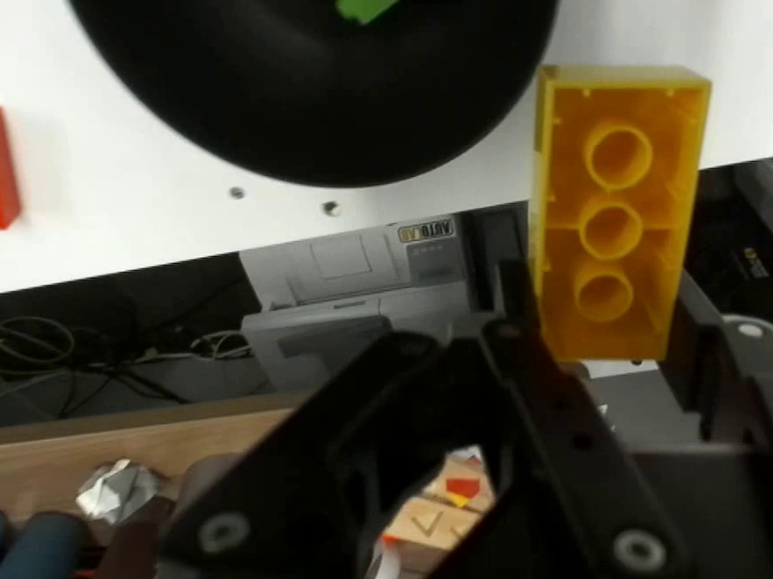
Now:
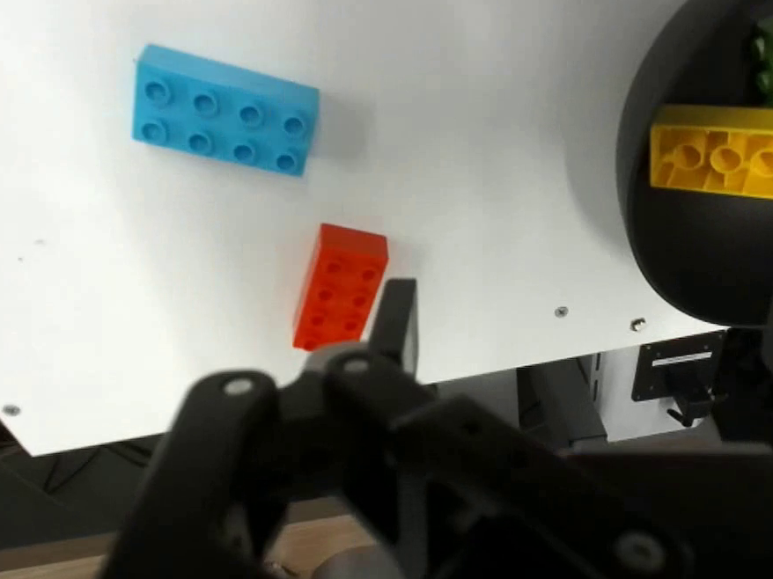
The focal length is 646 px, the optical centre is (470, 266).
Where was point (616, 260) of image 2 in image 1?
hidden
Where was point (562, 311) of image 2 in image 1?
[236, 191]
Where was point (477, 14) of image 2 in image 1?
out of view
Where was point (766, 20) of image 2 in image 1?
out of view
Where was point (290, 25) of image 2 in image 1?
out of view
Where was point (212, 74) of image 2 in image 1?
out of view
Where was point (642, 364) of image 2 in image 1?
hidden
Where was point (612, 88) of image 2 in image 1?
out of view
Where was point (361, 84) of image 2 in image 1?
out of view
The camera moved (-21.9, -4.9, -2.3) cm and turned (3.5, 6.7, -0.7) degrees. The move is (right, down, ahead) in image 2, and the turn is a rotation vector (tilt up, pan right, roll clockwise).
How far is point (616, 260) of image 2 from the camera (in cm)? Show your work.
Same point in image 1: hidden, so can't triangulate
Depth by eye ≈ 34.0 cm
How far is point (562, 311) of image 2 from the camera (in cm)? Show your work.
Same point in image 1: (236, 191)
Lens distortion: small
Corrected for the turn = (236, 191) rotated by (-3.5, -6.7, 0.7) degrees = (149, 225)
Disparity in x = 149 - 562 = -413 px
Pixels from centre = 149 - 470 = -321 px
Depth = (focal length * move right - pixels from centre * move ahead) / disparity = (646 * (-21.9) - (-321) * (-2.3)) / (-413) = (-14147.4 - 738.3) / (-413) = -14885.7 / (-413) = 36.0 cm
